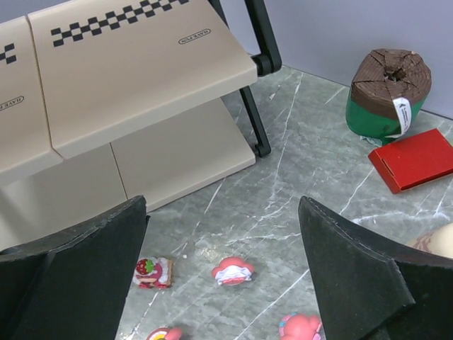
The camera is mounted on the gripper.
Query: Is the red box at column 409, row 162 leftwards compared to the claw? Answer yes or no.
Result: No.
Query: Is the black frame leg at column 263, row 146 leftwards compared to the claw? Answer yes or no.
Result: No.
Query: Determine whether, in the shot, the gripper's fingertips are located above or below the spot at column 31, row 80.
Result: Below.
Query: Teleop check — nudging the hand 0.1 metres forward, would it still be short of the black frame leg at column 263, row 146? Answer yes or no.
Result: Yes.
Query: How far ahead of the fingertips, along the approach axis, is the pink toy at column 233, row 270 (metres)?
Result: 0.054 metres.
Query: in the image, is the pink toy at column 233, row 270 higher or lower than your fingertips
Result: Lower.
